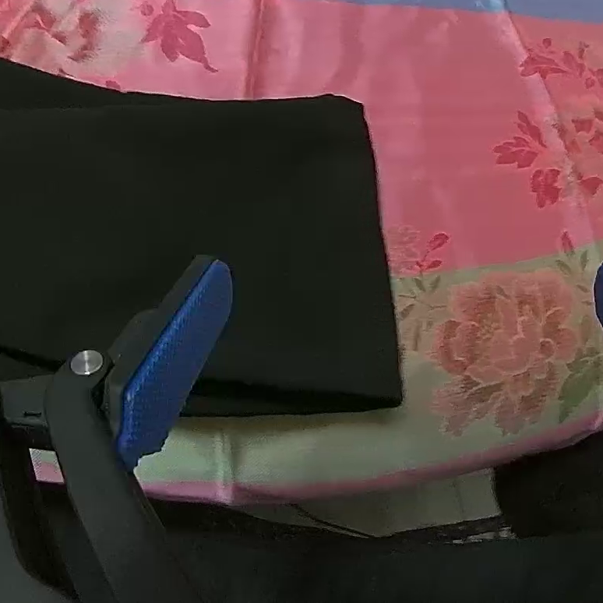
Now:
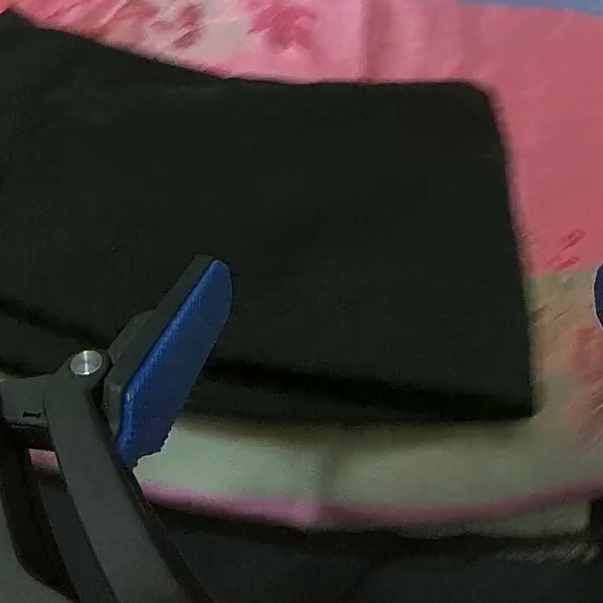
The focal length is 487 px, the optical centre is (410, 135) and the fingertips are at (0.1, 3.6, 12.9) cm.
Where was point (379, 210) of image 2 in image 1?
[259, 222]
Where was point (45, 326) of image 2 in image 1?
out of view
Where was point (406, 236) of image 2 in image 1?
[284, 244]
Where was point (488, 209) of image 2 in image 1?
[360, 217]
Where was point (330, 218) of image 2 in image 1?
[216, 231]
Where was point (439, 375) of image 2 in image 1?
[317, 370]
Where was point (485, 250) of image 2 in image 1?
[355, 255]
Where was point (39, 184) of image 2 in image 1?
out of view
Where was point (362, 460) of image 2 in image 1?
[259, 447]
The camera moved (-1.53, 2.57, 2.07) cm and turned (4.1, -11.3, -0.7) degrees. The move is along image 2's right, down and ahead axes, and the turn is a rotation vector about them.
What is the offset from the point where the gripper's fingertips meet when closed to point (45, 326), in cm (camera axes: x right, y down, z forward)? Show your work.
Same point in image 1: out of view, so can't triangulate
Depth ≈ 15.7 cm
Right of the camera ≈ -16.1 cm
Down from the camera ≈ 8.5 cm
Offset = (right, down, depth) - fingertips = (-16.1, 8.5, 15.7) - (0.1, 3.6, 12.9) = (-16.2, 4.9, 2.8) cm
Would the fingertips close on that exact spot? no
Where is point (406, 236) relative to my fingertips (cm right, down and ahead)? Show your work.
Same point in image 1: (284, 244)
Lens distortion: too large to triangulate
Depth ≈ 21.2 cm
Right of the camera = (x - centre x) · depth / focal length = (406 - 410) · 21.2 / 487 = -0.2 cm
Down from the camera = (y - centre y) · depth / focal length = (236 - 135) · 21.2 / 487 = 4.4 cm
Offset = (right, down, depth) - fingertips = (-0.2, 4.4, 21.2) - (0.1, 3.6, 12.9) = (-0.3, 0.8, 8.3) cm
Would the fingertips close on that exact spot? no
